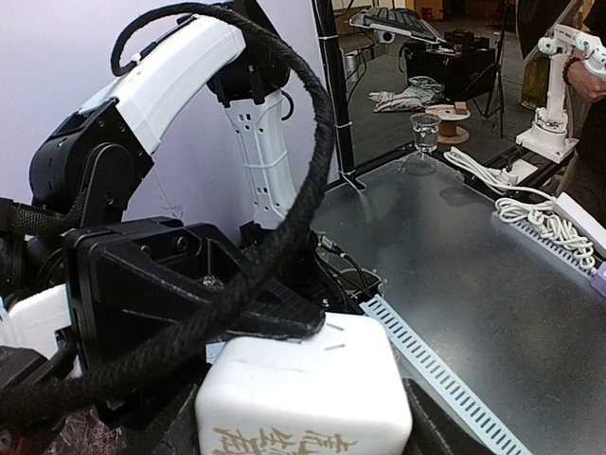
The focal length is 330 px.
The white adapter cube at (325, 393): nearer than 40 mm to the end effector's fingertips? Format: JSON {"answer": true}
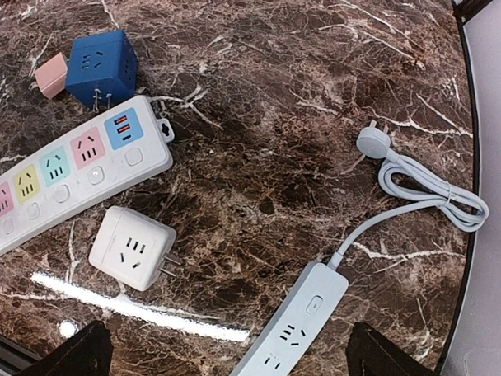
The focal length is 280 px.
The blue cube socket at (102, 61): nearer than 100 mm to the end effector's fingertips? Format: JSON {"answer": false}
